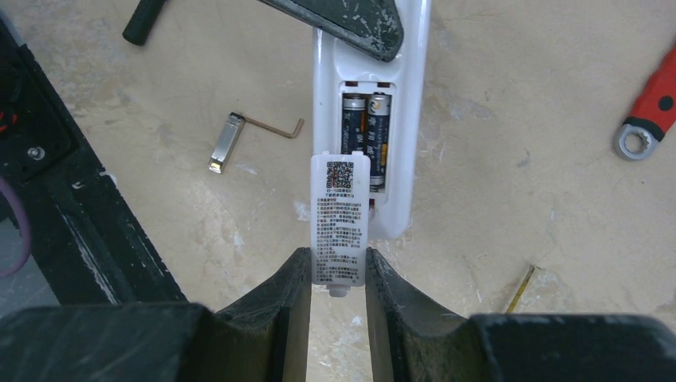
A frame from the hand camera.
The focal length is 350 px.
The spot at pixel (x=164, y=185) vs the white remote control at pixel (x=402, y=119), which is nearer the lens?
white remote control at pixel (x=402, y=119)
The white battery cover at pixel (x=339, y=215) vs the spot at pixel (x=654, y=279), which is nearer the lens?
white battery cover at pixel (x=339, y=215)
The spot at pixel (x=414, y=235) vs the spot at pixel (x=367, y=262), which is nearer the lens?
spot at pixel (x=367, y=262)
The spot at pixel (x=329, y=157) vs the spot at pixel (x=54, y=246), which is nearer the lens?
spot at pixel (x=329, y=157)
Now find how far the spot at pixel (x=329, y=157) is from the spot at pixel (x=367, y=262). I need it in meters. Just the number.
0.043
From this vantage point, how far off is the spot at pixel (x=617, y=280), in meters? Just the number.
0.303
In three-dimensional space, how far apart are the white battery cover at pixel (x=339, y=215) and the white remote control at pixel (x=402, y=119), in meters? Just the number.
0.051
